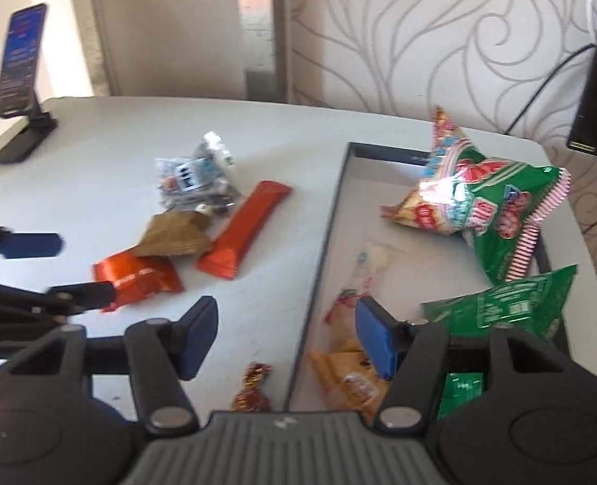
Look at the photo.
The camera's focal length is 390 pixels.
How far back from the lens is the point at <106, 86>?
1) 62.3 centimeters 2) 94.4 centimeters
1
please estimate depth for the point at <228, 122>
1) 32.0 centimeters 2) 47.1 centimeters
2
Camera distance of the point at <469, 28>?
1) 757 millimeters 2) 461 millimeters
2
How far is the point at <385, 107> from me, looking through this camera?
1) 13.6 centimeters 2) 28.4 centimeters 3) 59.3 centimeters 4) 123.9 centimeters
3
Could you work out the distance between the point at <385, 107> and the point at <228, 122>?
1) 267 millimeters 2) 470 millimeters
1
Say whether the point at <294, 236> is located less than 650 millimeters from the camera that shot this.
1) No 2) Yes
2
